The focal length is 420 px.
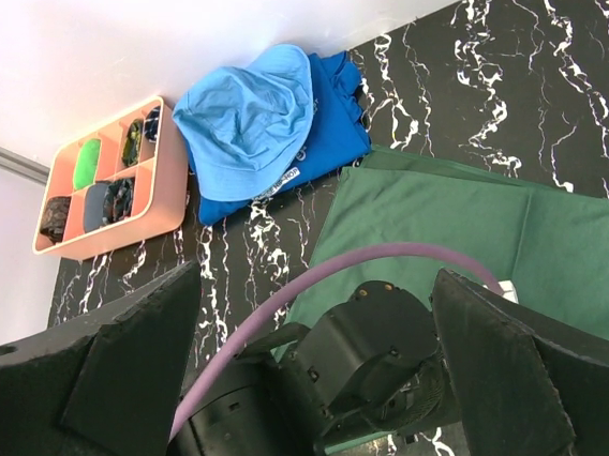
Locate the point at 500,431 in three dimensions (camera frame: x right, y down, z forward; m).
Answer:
(0.044, 0.046, 0.093)

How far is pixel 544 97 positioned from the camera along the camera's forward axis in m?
0.47

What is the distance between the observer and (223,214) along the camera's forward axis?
0.65 meters

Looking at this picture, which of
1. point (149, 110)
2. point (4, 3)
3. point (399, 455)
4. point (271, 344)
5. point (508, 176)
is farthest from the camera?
point (149, 110)

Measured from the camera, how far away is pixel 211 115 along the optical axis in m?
0.65

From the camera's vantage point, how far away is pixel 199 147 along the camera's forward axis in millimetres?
644

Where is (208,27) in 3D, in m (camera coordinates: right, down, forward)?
(-0.141, -0.295, 0.612)

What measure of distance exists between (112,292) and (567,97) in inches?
29.43

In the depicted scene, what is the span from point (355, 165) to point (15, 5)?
0.51 metres

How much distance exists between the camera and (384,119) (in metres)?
0.58

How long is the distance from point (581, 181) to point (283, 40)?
45.6 cm

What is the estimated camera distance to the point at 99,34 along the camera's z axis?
2.012 ft

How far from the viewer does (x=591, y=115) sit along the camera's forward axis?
44.3 centimetres

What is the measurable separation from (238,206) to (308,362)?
1.396ft

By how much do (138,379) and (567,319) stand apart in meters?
0.41

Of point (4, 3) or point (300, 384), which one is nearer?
point (300, 384)

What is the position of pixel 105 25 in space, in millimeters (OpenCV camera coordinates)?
(-285, -292, 600)

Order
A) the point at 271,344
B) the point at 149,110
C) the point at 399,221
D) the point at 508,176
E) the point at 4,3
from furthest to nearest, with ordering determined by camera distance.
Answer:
the point at 149,110 → the point at 4,3 → the point at 399,221 → the point at 508,176 → the point at 271,344

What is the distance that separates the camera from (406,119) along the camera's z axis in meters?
0.56

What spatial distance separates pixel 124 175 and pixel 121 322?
2.337 feet

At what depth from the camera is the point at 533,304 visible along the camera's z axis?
1.350 feet
